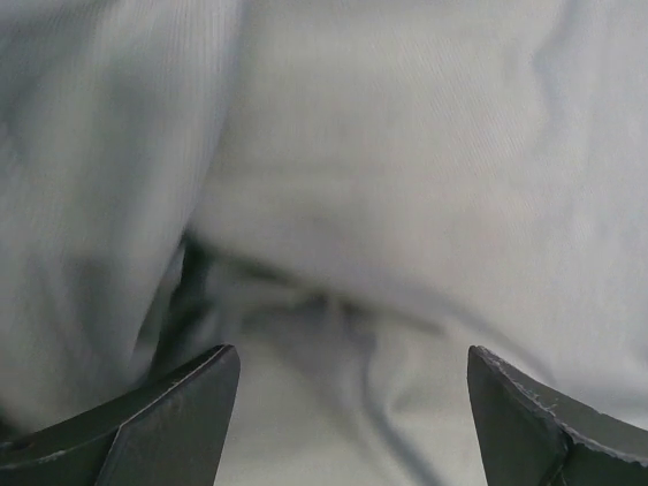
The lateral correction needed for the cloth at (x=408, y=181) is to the right.
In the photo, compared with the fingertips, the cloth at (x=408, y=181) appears higher.
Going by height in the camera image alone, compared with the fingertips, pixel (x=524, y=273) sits higher.
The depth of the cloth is 6.5 inches.
